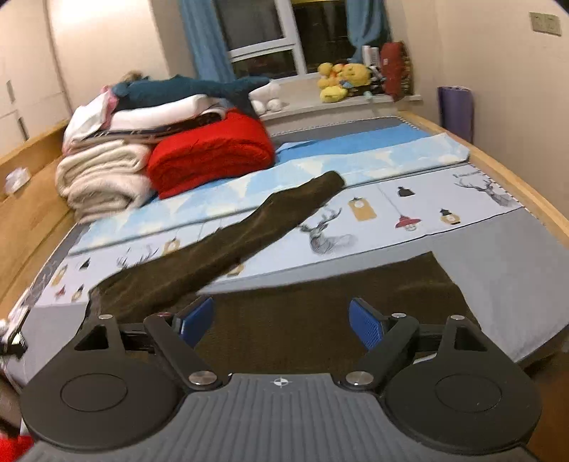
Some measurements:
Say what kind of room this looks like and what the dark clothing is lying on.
It looks like a bedroom, and the dark clothing is lying on a bed.
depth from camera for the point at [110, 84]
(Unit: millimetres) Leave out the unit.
1211
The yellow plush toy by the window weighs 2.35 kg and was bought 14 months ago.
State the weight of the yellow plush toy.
2.35 kg
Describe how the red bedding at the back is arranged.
It is folded up in a thick bundle.
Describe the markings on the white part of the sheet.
It is printed with deer heads with antlers and other small pictures.
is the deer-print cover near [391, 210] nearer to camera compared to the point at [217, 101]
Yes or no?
yes
